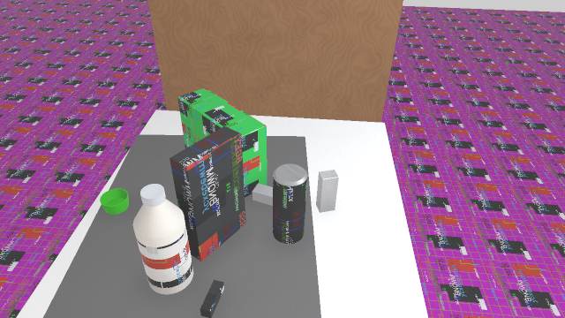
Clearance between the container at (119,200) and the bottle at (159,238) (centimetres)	14.5
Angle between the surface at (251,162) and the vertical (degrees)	0
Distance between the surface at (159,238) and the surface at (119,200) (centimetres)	27.0
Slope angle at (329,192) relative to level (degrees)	90
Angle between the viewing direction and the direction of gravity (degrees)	54
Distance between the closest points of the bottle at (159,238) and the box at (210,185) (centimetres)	1.3
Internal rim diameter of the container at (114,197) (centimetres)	4.6
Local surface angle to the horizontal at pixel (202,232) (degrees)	90
